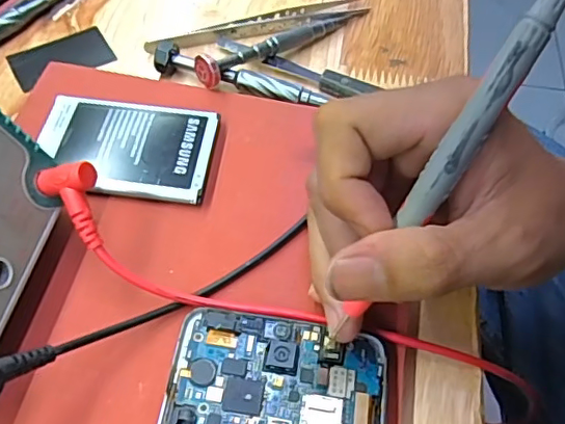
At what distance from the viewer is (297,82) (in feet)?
1.001

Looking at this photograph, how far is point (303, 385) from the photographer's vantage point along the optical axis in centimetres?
20.9

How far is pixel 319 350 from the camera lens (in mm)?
217

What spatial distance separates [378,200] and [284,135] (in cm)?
10.9

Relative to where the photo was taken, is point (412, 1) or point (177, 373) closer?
point (177, 373)

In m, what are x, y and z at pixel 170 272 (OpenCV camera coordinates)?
(-0.046, 0.025, 0.239)

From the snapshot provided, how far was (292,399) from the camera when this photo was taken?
20.7 centimetres

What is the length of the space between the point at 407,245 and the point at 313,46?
0.186 metres

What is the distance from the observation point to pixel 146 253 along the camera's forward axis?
24.5cm

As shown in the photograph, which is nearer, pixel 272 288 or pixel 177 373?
pixel 177 373

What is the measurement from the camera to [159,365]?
0.710ft

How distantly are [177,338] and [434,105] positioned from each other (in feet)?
0.412

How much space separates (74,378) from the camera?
0.696 ft

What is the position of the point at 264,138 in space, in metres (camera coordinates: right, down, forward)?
(-0.009, -0.035, 0.281)

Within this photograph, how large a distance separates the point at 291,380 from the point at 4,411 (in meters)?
0.101

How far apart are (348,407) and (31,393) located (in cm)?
11.3

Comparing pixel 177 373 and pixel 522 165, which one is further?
pixel 177 373

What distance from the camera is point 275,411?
204 millimetres

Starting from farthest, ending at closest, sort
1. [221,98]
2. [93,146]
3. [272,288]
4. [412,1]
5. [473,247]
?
[412,1] → [221,98] → [93,146] → [272,288] → [473,247]

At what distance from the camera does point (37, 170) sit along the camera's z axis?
0.726 feet

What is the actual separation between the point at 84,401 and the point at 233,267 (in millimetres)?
75

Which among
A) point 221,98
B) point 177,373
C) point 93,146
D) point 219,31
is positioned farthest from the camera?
point 219,31

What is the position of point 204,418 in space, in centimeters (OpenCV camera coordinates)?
(-2.7, 7.1, 20.2)
